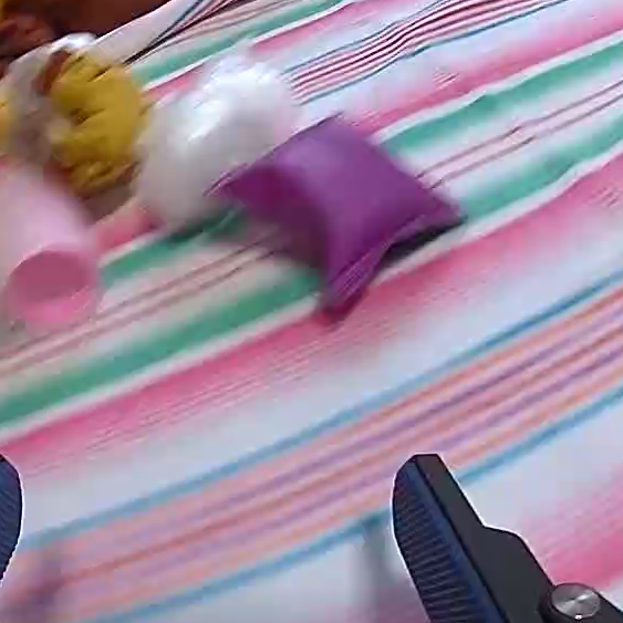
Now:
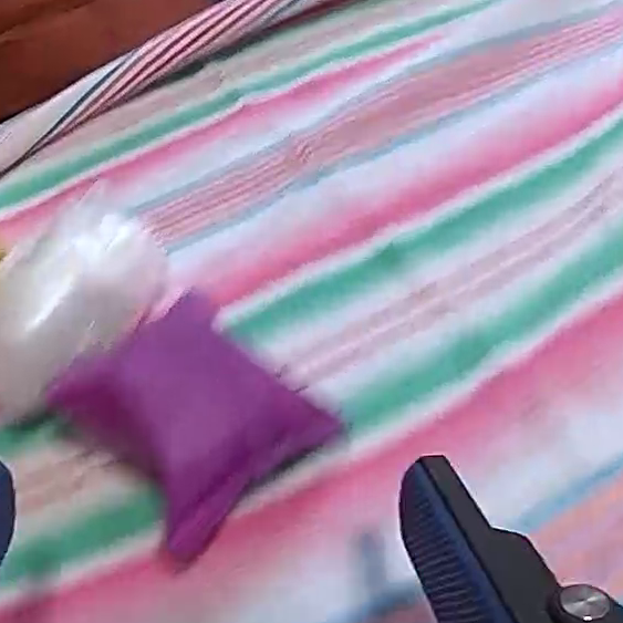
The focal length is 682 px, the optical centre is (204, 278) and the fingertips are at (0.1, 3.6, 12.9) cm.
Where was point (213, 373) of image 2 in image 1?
[362, 162]
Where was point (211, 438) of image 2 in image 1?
[364, 209]
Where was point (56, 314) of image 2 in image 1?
[218, 131]
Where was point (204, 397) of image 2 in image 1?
[357, 178]
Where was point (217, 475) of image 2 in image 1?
[367, 239]
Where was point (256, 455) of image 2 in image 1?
[397, 227]
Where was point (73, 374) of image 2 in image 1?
[237, 172]
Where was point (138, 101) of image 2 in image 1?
[247, 5]
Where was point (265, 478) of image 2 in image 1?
[403, 247]
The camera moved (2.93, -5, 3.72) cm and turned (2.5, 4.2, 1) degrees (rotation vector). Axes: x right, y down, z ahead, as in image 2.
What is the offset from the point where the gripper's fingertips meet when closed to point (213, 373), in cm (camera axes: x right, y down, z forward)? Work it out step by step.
Match in image 1: (362, 162)
Lens distortion: small
Corrected for the turn = (362, 162) rotated by (-2.5, -4.2, -1) degrees = (308, 192)
Disparity in y = 192 - 373 = -181 px
Pixels from centre = 192 - 278 = -86 px
Depth = (focal length * move down - pixels from centre * move ahead) / disparity = (682 * (-5) - (-86) * 3.72) / (-181) = (-3410 - (-319.92)) / (-181) = -3090.08 / (-181) = 17.1 cm
Right of the camera = (x - centre x) * depth / focal length = (213 - 204) * 17.1 / 682 = 0.2 cm
Down from the camera = (y - centre y) * depth / focal length = (373 - 278) * 17.1 / 682 = 2.4 cm
Offset = (right, down, depth) - fingertips = (0.2, 2.4, 17.1) - (0.1, 3.6, 12.9) = (0.1, -1.2, 4.2) cm
If I closed now, would that point be between the fingertips? no
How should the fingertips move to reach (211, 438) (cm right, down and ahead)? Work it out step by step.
Match in image 1: (364, 209)
Lens distortion: small
Corrected for the turn = (364, 209) rotated by (-2.5, -4.2, -1) degrees = (311, 237)
Disparity in y = 237 - 438 = -201 px
Pixels from centre = 237 - 278 = -41 px
Depth = (focal length * move down - pixels from centre * move ahead) / disparity = (682 * (-5) - (-41) * 3.72) / (-201) = (-3410 - (-152.52)) / (-201) = -3257.48 / (-201) = 16.2 cm
Right of the camera = (x - centre x) * depth / focal length = (211 - 204) * 16.2 / 682 = 0.2 cm
Down from the camera = (y - centre y) * depth / focal length = (438 - 278) * 16.2 / 682 = 3.8 cm
Offset = (right, down, depth) - fingertips = (0.2, 3.8, 16.2) - (0.1, 3.6, 12.9) = (0.1, 0.2, 3.3) cm
If I closed now, would that point be between the fingertips? no
